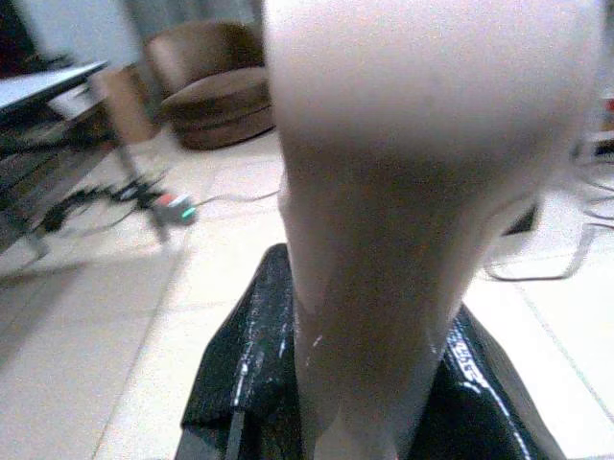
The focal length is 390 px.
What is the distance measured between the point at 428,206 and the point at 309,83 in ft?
0.077

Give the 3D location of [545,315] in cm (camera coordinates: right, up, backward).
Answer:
(57.0, -20.8, -93.5)

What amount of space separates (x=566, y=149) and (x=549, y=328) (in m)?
1.024

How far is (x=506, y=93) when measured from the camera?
2.03 inches

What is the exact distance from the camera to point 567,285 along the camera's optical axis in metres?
0.996

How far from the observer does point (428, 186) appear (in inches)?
2.02

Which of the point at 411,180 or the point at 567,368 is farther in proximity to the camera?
the point at 567,368

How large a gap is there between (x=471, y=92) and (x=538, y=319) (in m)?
1.053

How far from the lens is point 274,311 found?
0.206 feet

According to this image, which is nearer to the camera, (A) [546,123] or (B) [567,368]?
(A) [546,123]

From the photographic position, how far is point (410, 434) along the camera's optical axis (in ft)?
0.217

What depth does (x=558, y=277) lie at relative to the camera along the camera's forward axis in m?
1.020

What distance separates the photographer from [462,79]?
51 millimetres

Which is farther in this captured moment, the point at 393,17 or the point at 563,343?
the point at 563,343

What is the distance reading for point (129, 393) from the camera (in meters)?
0.971

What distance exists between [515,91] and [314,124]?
2.7 cm

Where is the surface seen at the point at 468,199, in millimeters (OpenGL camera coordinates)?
(22, 4, -53)

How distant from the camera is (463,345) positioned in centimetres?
6.2

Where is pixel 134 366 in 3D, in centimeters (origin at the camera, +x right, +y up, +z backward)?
(-46.0, -36.5, -103.8)

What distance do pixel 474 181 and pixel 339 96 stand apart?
2.2 centimetres
